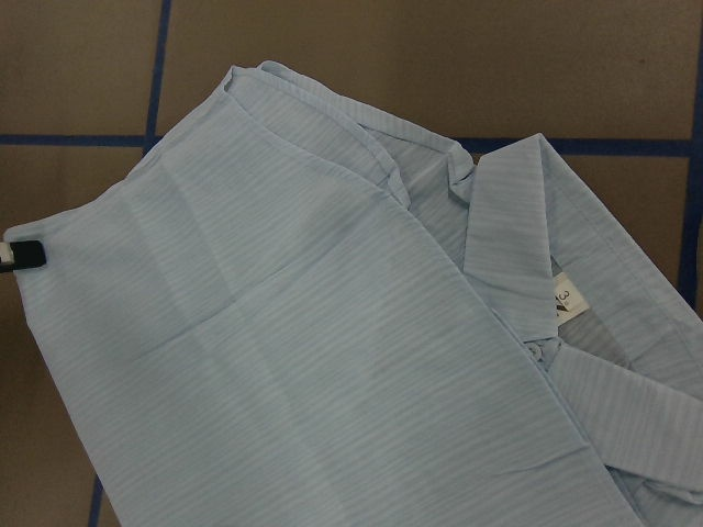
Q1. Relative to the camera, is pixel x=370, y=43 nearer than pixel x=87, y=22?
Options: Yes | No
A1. Yes

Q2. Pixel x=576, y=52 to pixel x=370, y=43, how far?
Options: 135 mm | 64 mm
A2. 135 mm

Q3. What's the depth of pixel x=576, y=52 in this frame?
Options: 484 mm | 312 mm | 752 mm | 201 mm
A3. 312 mm

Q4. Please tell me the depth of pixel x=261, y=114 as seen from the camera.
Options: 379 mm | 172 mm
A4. 379 mm

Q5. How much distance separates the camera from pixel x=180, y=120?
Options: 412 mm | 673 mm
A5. 412 mm

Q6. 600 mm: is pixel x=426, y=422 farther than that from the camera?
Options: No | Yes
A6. No

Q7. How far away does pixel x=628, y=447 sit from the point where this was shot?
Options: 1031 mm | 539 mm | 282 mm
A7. 282 mm

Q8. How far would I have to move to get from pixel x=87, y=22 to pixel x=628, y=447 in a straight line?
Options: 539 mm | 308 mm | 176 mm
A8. 539 mm

